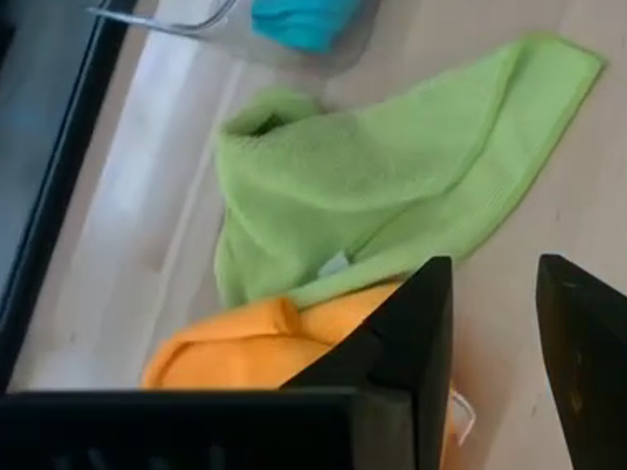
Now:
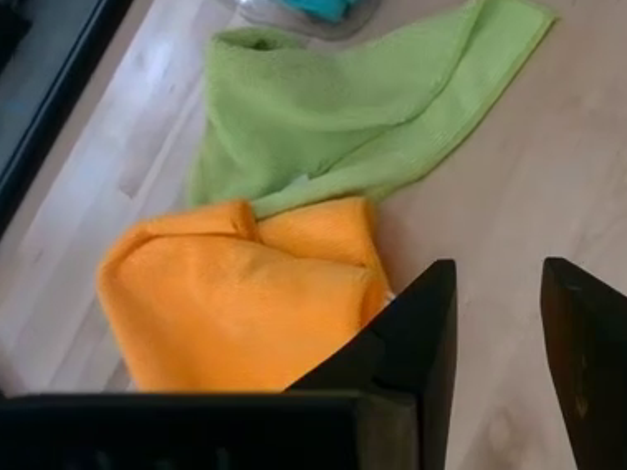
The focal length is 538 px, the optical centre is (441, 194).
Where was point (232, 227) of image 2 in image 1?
[274, 328]
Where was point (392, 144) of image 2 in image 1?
[433, 217]
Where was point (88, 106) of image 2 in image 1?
[95, 171]
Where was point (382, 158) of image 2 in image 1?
[425, 237]
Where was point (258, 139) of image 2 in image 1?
[287, 226]
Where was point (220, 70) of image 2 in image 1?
[235, 163]
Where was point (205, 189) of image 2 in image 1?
[237, 275]
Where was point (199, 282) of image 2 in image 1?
hidden
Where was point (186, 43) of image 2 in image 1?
[186, 98]
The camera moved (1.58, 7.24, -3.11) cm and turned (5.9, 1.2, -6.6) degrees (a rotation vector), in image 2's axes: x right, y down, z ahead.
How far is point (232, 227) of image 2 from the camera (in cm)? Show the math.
Match in image 1: (274, 328)
Lens distortion: small
With the camera's turn undone = (274, 328) rotated by (-5.9, -1.2, 6.6) degrees = (238, 368)
Shift in y = 368 - 227 = 141 px
Pixels from centre = 368 - 194 = 174 px
Depth = (focal length * move down - pixels from centre * move ahead) / shift = (538 * 7.24 - 174 * (-3.11)) / 141 = (3895.12 - (-541.14)) / 141 = 4436.26 / 141 = 31.5 cm
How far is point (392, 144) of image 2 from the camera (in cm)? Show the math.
Match in image 1: (433, 217)
Lens distortion: small
With the camera's turn undone = (433, 217) rotated by (-5.9, -1.2, 6.6) degrees = (416, 271)
Shift in y = 271 - 144 = 127 px
Pixels from centre = 271 - 194 = 77 px
Depth = (focal length * move down - pixels from centre * move ahead) / shift = (538 * 7.24 - 77 * (-3.11)) / 127 = (3895.12 - (-239.47)) / 127 = 4134.59 / 127 = 32.6 cm
